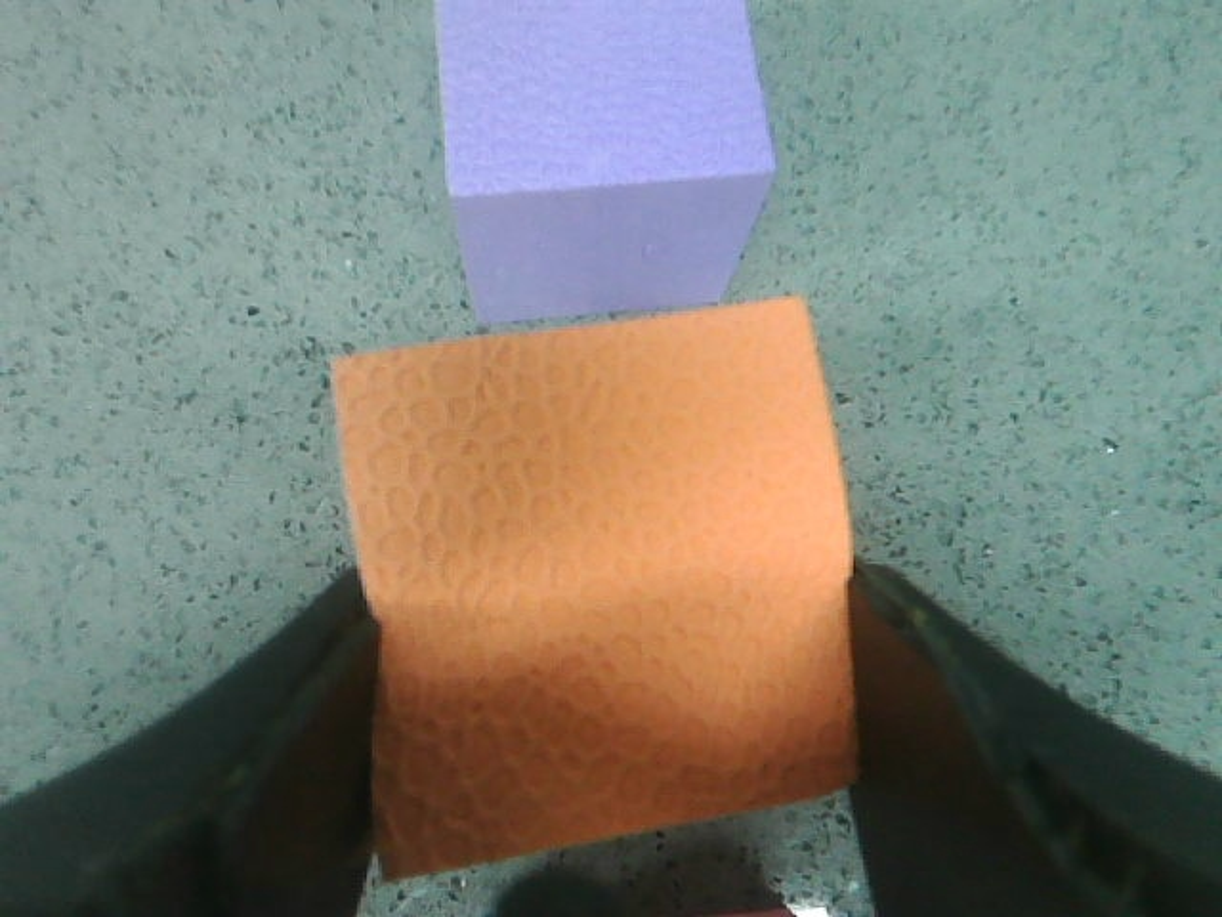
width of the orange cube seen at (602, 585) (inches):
2.1
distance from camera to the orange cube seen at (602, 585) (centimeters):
10.5
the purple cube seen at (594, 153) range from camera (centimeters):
17.8
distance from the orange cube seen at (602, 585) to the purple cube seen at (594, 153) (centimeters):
10.0
